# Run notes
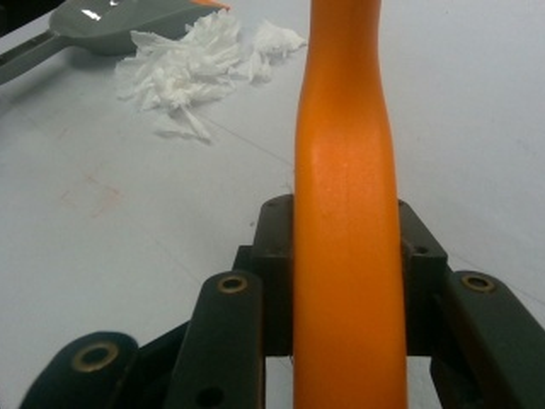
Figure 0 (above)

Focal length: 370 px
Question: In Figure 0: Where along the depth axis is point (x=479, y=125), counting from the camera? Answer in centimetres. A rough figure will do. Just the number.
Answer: 22

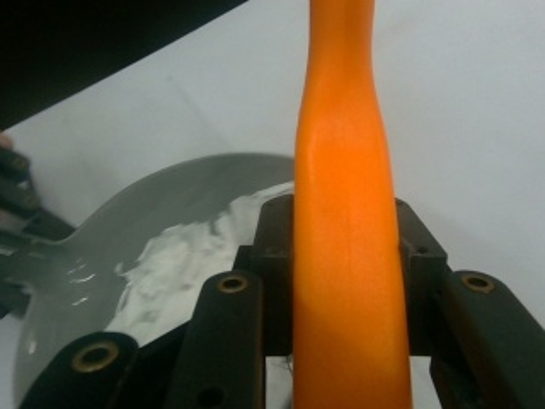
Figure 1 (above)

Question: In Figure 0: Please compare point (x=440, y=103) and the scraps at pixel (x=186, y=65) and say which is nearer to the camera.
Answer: point (x=440, y=103)

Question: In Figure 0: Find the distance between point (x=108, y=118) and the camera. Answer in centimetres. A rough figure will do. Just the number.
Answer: 33

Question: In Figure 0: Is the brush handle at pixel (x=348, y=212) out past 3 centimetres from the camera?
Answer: Yes

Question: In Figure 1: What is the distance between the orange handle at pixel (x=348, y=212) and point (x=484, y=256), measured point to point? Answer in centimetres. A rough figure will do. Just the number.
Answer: 13

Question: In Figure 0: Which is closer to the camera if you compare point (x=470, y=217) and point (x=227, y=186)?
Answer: point (x=470, y=217)

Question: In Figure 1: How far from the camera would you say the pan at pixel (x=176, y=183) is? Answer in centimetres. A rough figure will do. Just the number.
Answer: 22

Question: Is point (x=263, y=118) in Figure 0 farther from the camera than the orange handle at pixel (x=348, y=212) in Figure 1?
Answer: Yes

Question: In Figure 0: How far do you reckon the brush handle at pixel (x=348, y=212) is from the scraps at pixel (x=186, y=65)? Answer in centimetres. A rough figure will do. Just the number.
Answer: 28

